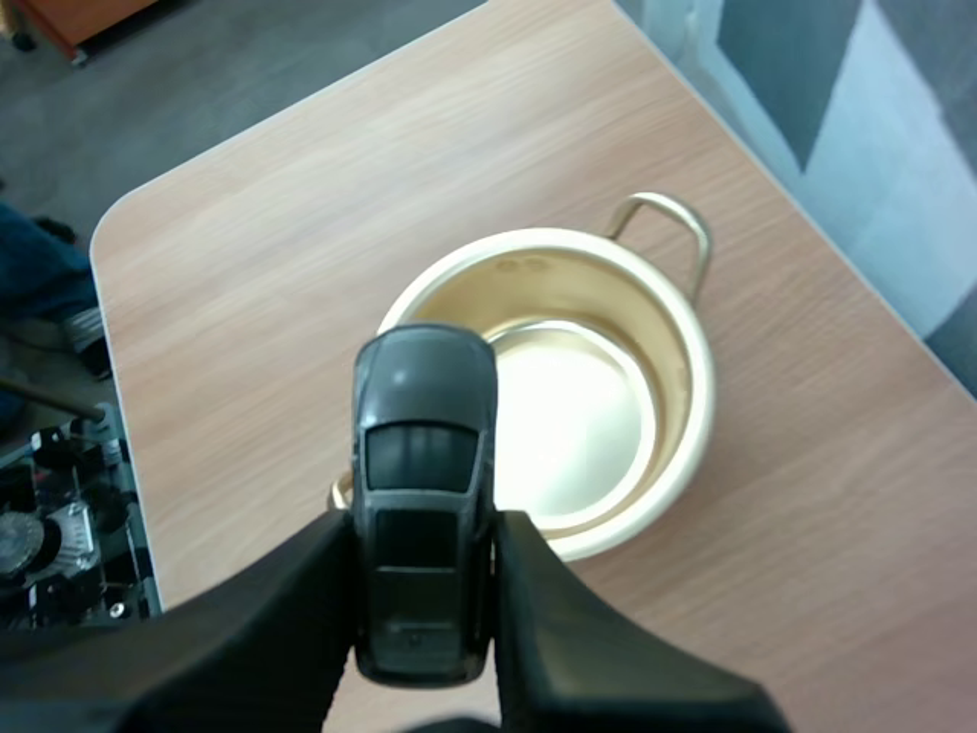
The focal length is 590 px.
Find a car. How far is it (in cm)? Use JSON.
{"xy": [426, 442], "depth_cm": 10.2}
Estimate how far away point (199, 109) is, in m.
1.422
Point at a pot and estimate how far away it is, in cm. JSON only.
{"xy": [678, 458], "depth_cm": 25.3}
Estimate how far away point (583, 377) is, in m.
0.342
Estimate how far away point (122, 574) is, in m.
0.771
